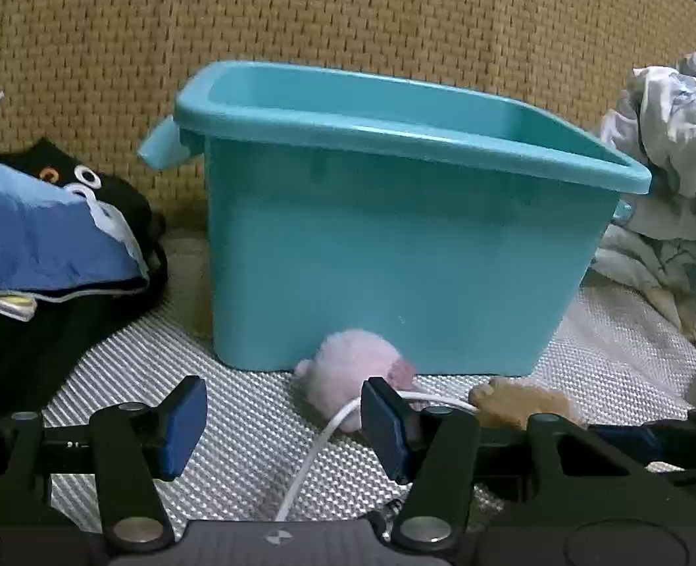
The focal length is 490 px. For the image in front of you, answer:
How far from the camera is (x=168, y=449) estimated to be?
93 mm

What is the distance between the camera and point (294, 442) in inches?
9.48

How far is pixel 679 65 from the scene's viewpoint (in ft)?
1.539

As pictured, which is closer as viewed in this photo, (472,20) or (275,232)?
(275,232)

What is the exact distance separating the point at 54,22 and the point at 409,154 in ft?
1.319

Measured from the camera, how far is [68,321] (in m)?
0.255

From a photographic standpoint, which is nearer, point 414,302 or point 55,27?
point 414,302

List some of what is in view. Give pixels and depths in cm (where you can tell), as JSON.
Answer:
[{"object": "pink plush ball", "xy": [348, 365], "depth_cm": 23.7}, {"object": "teal plastic bin", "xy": [389, 255], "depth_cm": 24.8}, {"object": "white cable", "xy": [316, 451]}, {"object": "brown plush toy", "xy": [519, 403]}]

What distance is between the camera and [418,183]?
22.5 centimetres

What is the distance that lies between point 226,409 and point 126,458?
0.186 metres

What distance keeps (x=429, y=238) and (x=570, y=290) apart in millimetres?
109

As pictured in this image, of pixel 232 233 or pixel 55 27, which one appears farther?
pixel 55 27

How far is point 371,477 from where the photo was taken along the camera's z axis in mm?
227

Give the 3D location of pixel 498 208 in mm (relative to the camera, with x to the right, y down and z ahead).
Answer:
(77, -37, 240)

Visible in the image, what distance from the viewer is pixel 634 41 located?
0.515m

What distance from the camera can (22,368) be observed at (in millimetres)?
216

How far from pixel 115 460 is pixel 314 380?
0.558 feet

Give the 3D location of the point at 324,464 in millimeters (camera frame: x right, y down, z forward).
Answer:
(-10, 89, 229)
